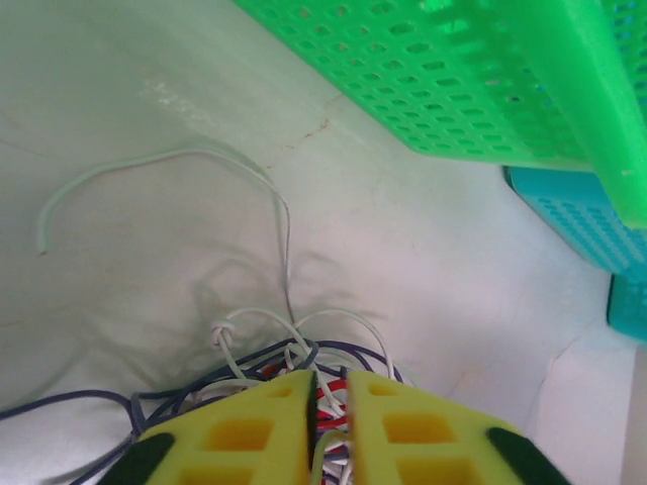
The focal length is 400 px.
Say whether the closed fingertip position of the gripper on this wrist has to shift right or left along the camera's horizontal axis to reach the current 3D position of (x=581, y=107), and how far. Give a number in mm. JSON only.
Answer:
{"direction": "right", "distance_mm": 45}

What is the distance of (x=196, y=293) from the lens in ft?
0.404

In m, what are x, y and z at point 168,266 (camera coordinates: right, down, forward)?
(-0.046, 0.007, 0.117)

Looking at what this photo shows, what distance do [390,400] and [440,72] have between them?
3.18 inches

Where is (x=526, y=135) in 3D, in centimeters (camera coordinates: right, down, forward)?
(5.9, -3.1, 11.5)

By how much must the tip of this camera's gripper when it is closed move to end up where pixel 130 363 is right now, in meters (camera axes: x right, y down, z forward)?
(-0.056, -0.001, 0.018)

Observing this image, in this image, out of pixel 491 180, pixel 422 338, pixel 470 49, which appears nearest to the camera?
pixel 470 49

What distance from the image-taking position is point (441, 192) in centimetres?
20.5

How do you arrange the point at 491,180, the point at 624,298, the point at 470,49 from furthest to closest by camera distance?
the point at 624,298
the point at 491,180
the point at 470,49

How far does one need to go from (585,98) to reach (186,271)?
10.8cm

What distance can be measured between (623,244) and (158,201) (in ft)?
0.890

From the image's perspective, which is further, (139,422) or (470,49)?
(139,422)

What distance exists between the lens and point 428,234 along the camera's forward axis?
0.199 meters

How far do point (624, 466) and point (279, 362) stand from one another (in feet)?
1.991

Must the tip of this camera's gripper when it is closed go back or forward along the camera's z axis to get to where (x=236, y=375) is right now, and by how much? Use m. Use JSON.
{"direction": "forward", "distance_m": 0.035}

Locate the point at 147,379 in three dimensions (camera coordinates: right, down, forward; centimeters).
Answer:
(-5.1, 4.0, 11.5)

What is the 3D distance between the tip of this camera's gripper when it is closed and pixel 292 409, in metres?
0.023

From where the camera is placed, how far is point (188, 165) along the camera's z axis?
120 mm

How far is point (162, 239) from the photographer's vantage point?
0.116 meters

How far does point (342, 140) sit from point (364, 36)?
5.8 cm

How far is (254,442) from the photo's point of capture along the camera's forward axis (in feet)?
0.241

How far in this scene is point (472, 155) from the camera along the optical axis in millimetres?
147

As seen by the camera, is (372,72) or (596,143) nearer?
(596,143)

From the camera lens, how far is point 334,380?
0.510 ft

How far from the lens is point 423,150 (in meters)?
0.167

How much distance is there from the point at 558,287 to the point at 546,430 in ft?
0.376

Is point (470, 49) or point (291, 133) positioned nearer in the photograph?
point (470, 49)
